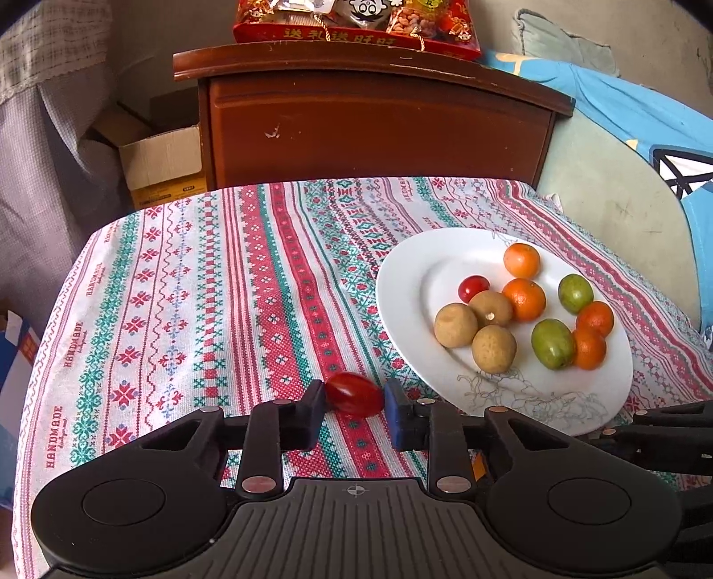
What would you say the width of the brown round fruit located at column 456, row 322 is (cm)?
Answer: roughly 2.6 cm
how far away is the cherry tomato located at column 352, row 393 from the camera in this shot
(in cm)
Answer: roughly 15.6 cm
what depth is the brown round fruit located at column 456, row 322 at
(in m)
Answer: roughly 0.180 m
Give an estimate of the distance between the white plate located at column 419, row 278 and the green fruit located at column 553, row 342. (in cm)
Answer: roughly 10.4 cm
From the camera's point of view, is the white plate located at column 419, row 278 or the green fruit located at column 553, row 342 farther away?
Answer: the white plate
